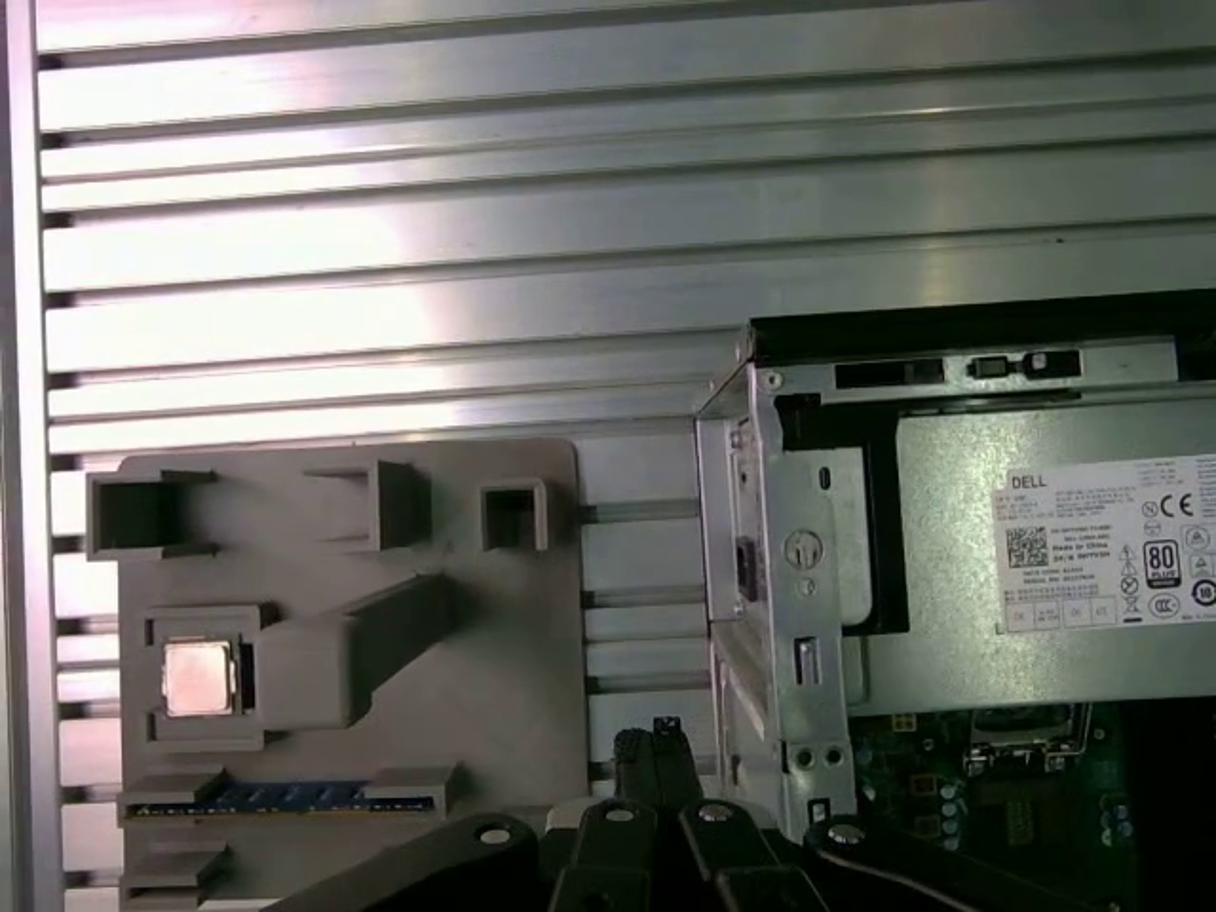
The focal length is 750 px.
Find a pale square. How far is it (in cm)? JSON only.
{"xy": [200, 677], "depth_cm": 33.7}
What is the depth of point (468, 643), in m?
0.35
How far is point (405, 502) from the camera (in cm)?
34.0
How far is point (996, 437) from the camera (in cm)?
19.2
